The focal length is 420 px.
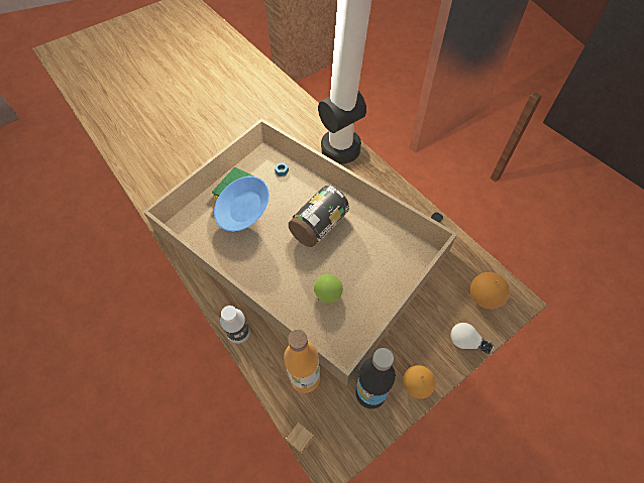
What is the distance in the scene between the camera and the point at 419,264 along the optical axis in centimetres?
97.8

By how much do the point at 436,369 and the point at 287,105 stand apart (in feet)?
2.843

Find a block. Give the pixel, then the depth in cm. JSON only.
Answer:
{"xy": [300, 438], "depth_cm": 75.7}

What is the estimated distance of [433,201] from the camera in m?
2.201

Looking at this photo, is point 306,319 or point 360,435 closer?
point 360,435

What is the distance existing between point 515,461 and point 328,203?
127.8 centimetres

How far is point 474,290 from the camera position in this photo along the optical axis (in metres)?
0.890

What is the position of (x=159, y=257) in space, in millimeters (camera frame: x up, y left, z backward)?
(-78, 784, -2045)

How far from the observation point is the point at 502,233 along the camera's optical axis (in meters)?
2.088

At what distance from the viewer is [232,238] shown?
102.5cm

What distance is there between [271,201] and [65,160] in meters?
1.898

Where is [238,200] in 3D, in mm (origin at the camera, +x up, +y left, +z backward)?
(101, 204, -1034)

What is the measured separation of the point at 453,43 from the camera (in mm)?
1874

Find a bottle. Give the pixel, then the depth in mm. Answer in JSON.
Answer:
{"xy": [302, 362], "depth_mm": 696}

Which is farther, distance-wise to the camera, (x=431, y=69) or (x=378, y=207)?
(x=431, y=69)

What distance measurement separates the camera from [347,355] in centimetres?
86.8

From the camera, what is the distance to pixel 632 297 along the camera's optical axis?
1893mm

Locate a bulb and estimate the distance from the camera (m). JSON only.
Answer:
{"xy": [469, 338], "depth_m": 0.836}

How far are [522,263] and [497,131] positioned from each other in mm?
885

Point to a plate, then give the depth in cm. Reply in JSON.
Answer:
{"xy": [241, 203], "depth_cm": 102.6}

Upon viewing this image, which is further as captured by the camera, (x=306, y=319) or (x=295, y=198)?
(x=295, y=198)
